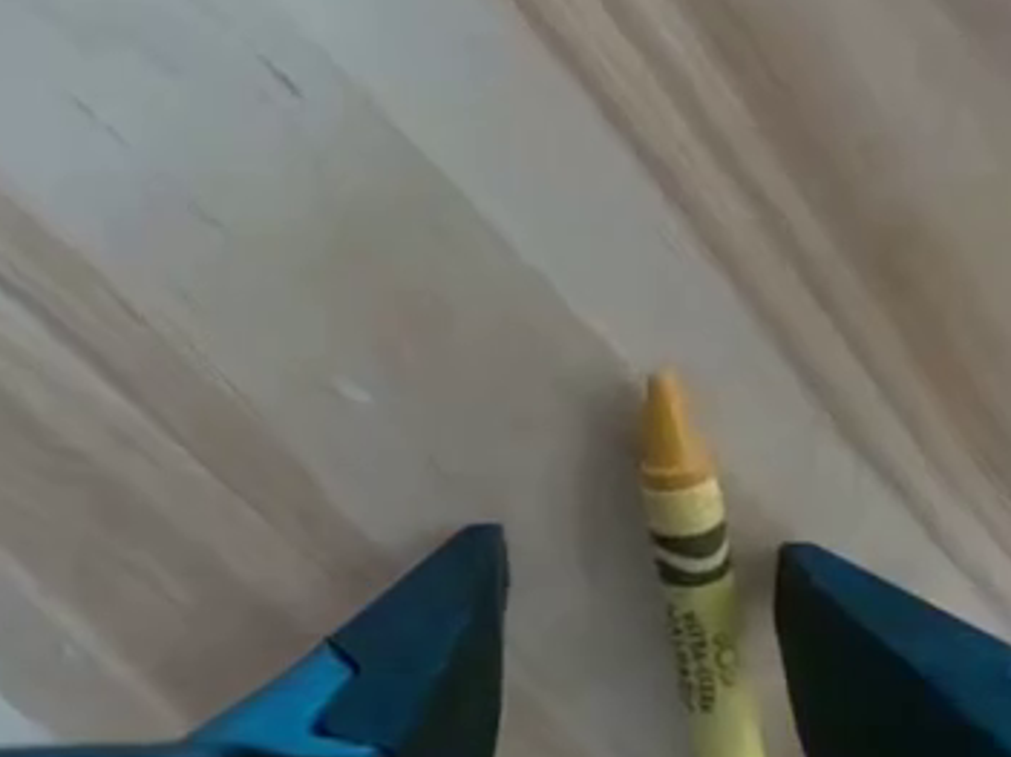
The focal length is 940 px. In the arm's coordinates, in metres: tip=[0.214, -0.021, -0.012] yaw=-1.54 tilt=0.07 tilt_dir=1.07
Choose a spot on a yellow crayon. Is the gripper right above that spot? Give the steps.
Yellow crayon: pixel (692, 628)
Spot straight below the gripper: (666, 574)
Offset right in the picture ~ 0.003 m
Offset up in the picture ~ -0.006 m
Picture right, in the arm's axes = (cos(yaw), sin(yaw)) = (cos(-1.54), sin(-1.54)) = (0.031, -1.000)
Picture up, in the arm's axes = (-sin(yaw), cos(yaw)) = (1.000, 0.031)
Move = offset right * picture right + offset up * picture up = 0.003 * (0.031, -1.000) + (-0.006) * (1.000, 0.031) = (-0.006, -0.003) m
New position = tip + move = (0.214, -0.021) + (-0.006, -0.003) = (0.208, -0.024) m
Length of the move = sqrt((-0.006)**2 + (-0.003)**2) = 0.007 m
Lined up (within 0.02 m)? 0.007 < 0.02, so yes
